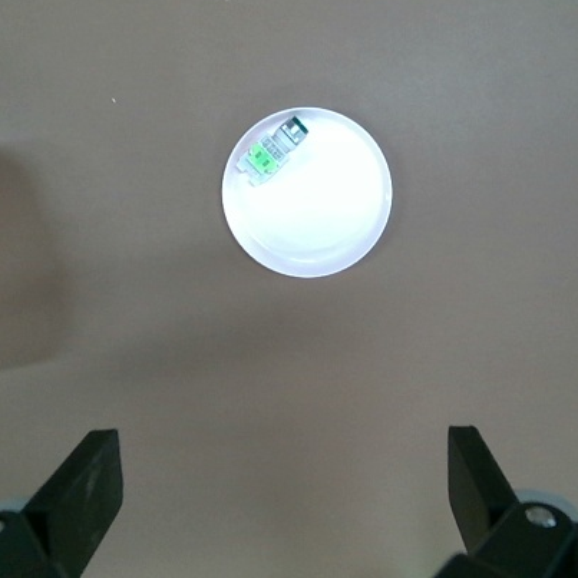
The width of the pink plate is 7.4 inches.
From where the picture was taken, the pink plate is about 24.4 inches away.
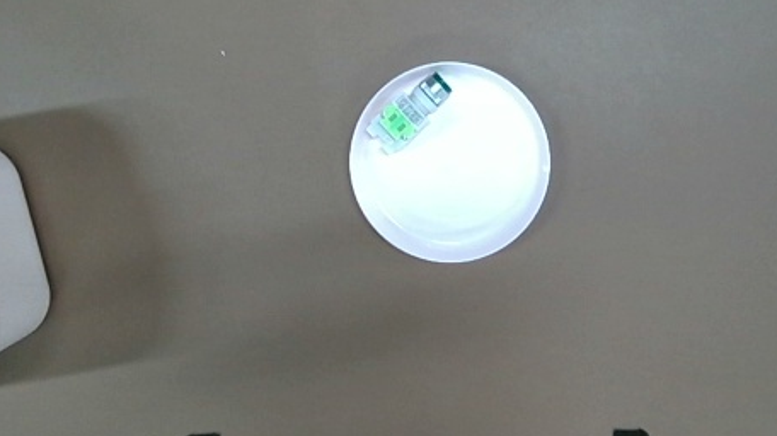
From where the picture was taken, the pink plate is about 24.5 inches away.
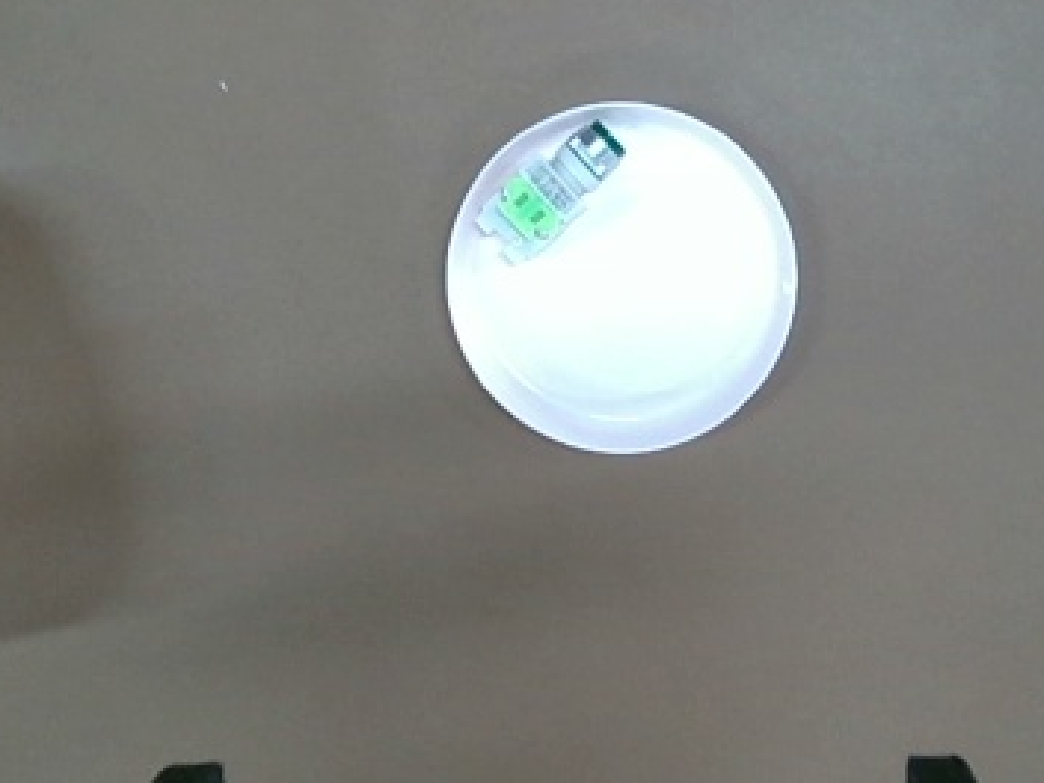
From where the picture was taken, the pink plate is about 24.5 inches away.
